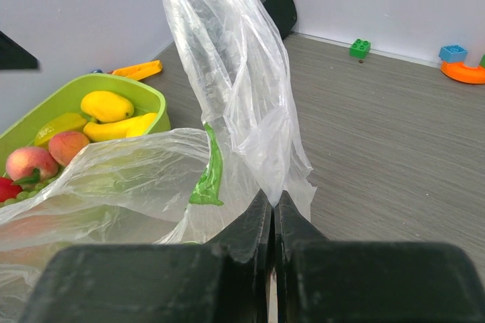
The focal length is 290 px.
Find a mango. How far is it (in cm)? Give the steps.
Location: (105, 105)
Edge pixels: (100, 121), (114, 93)
Apparent size = sqrt((114 - 100)^2 + (121 - 93)^2) = 31 px
Physical size ≈ 6.3 cm
Distance = focal length * physical size / apparent size = 290 * 6.3 / 31 = 58.9 cm
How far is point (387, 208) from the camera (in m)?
0.410
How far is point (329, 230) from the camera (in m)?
0.406
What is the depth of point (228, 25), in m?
0.140
